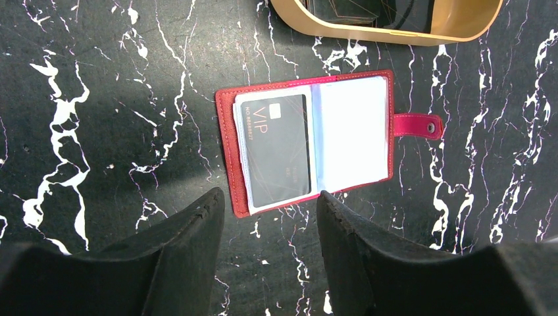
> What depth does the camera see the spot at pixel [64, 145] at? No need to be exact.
Measured from the camera, the spot at pixel [64, 145] is 186 mm away.
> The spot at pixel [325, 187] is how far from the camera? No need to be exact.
In camera coordinates, the spot at pixel [325, 187] has a depth of 252 mm.
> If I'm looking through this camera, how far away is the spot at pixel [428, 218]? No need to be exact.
The distance from the camera to the spot at pixel [428, 218] is 320 mm.
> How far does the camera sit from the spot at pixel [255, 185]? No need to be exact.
Along the camera's viewing axis, the spot at pixel [255, 185] is 227 mm out.
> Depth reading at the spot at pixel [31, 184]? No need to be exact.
In camera coordinates, the spot at pixel [31, 184] has a depth of 185 mm.
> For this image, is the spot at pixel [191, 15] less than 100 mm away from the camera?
no
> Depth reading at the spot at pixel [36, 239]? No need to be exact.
From the lens, the spot at pixel [36, 239] is about 193 mm away.
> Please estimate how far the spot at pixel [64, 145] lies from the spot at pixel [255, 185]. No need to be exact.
From the spot at pixel [64, 145] to the spot at pixel [255, 185] it is 134 mm.
